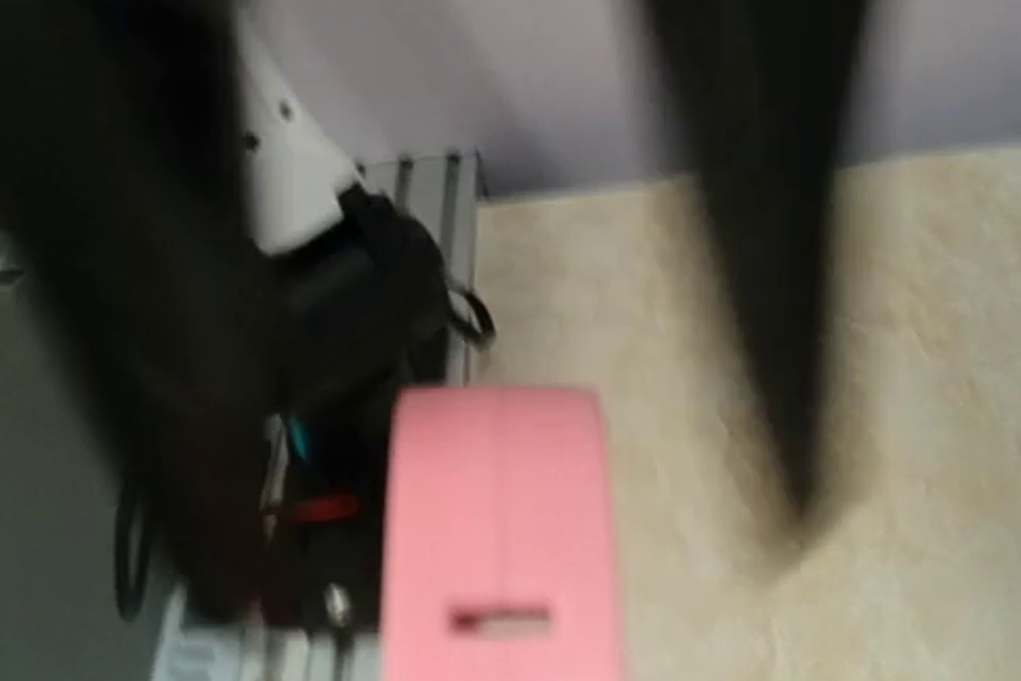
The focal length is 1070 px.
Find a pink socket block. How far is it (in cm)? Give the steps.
Position in the image: (498, 574)
Endpoints: (385, 564), (614, 564)
Apparent size = 614 - 385 = 229 px
Actual size ≈ 1.7 cm
Depth = focal length × actual size / apparent size = 1070 × 1.7 / 229 = 7.9 cm
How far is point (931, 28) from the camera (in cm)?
57.9
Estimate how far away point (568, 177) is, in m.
0.668
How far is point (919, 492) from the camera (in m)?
0.432
